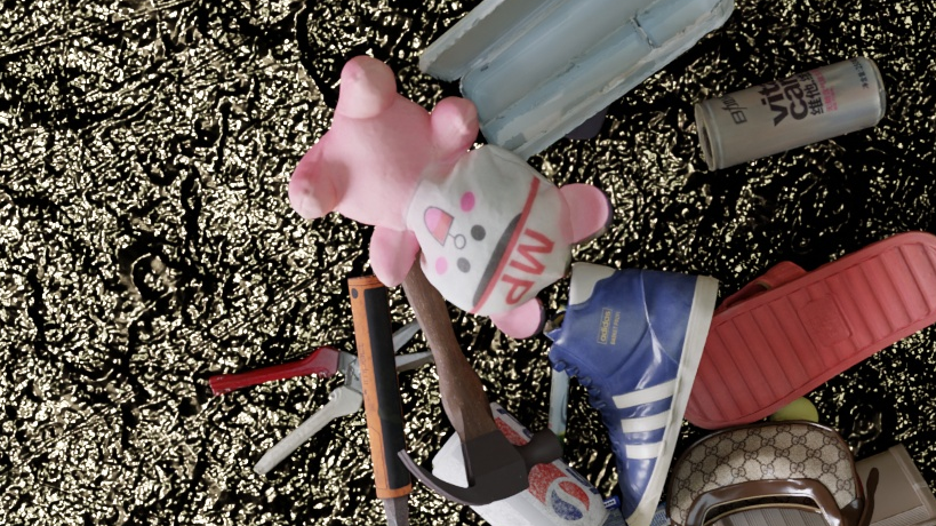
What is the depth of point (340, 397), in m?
0.86
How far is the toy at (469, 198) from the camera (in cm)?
75.1
